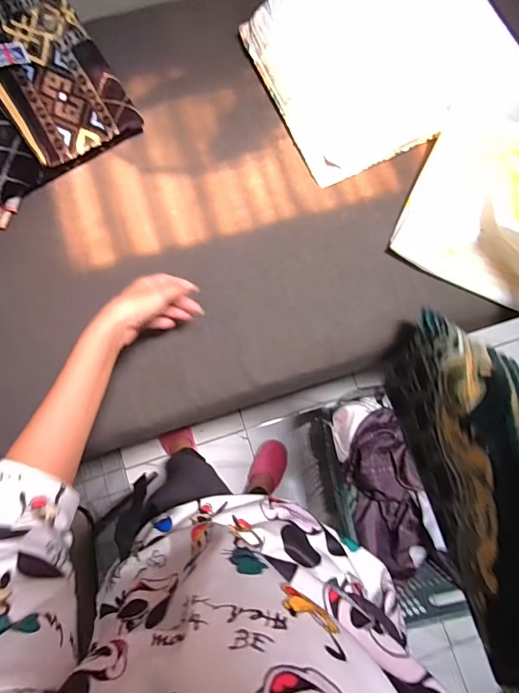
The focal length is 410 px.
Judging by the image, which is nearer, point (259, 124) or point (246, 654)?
point (246, 654)

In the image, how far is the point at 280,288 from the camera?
619 millimetres

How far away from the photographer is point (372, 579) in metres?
0.480

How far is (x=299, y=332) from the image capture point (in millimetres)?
615

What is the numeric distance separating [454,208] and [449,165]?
9.4 centimetres

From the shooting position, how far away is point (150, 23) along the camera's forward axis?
0.670 metres

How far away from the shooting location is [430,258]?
632mm

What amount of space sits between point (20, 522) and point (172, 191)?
492 millimetres

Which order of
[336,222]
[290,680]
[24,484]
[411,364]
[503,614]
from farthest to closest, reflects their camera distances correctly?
[336,222] → [411,364] → [503,614] → [24,484] → [290,680]

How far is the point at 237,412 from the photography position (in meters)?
1.346

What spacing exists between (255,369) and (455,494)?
29.4 cm

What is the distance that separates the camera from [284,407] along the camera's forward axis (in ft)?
4.447

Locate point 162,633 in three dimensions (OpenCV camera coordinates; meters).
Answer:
(-0.054, 0.157, 0.231)

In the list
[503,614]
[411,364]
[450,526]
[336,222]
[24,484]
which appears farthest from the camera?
[336,222]

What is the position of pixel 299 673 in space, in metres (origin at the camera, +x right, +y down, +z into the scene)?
(0.018, 0.156, 0.204)

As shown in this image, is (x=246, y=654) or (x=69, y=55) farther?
(x=69, y=55)

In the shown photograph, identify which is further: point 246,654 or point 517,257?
point 517,257

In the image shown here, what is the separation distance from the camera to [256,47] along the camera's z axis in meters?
0.659

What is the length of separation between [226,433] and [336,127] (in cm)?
95.6

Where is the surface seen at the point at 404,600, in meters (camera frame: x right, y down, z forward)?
(0.350, 0.618, 1.052)

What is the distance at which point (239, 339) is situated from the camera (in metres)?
0.612

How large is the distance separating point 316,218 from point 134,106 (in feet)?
1.104

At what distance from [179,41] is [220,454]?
108.6 cm
